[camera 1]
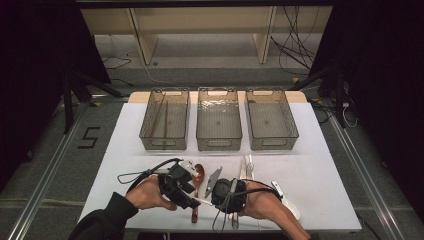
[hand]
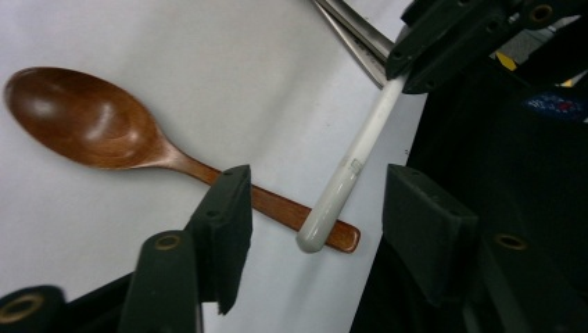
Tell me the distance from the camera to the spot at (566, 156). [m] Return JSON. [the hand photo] {"answer_m": 0.222}
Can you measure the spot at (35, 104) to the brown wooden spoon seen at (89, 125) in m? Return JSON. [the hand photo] {"answer_m": 0.022}
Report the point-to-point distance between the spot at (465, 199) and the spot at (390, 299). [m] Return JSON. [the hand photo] {"answer_m": 0.093}
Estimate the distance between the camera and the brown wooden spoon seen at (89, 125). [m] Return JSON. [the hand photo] {"answer_m": 0.139}
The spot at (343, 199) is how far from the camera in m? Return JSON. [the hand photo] {"answer_m": 0.099}
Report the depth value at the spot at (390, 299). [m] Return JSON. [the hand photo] {"answer_m": 0.221}
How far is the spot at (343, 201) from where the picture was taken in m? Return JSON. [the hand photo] {"answer_m": 0.099}
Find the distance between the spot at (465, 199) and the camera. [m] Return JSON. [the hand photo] {"answer_m": 0.225}
